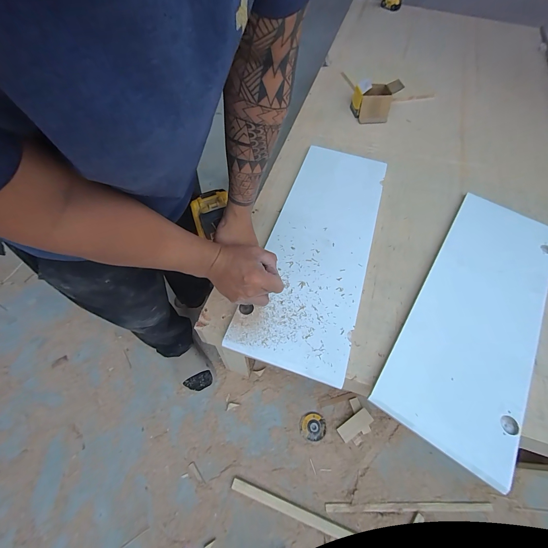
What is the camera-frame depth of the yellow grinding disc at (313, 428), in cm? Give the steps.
Opposite edges: (313, 412), (313, 442)
Actual span parallel to the image plane: about 10.7 cm
Span in pixels = 442 - 412 = 30 px
Focal length: about 280 px
Depth = focal length * actual span / span in pixels = 280 * 10.7 / 30 = 99.9 cm
